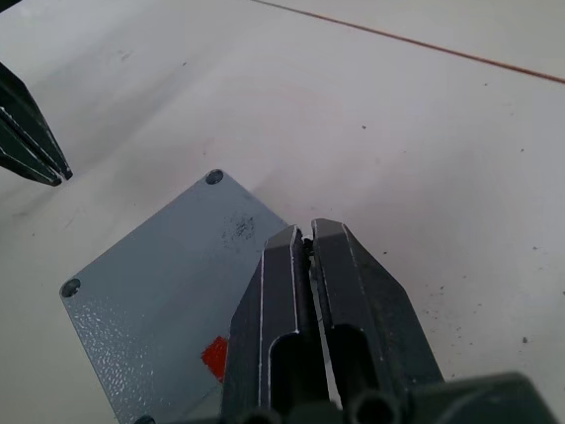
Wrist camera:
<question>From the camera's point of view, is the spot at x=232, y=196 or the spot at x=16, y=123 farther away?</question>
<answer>spot at x=16, y=123</answer>
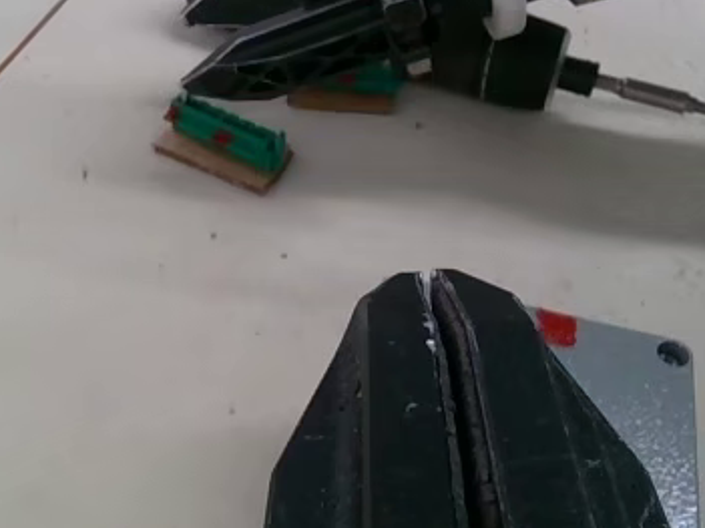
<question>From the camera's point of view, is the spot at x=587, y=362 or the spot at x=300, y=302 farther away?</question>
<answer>spot at x=300, y=302</answer>
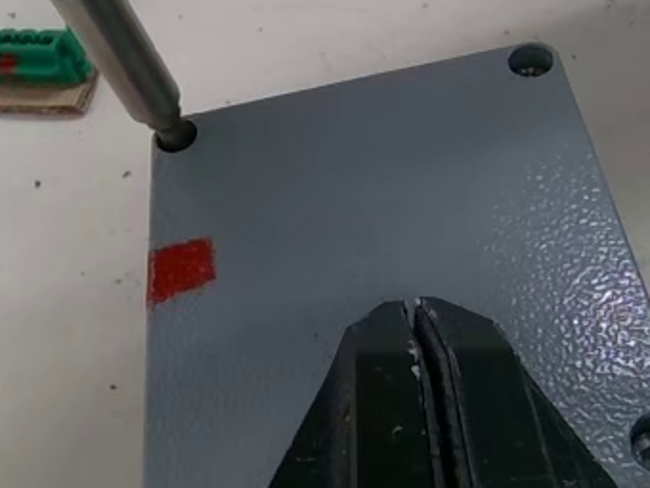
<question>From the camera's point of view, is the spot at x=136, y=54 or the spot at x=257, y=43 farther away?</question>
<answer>spot at x=257, y=43</answer>
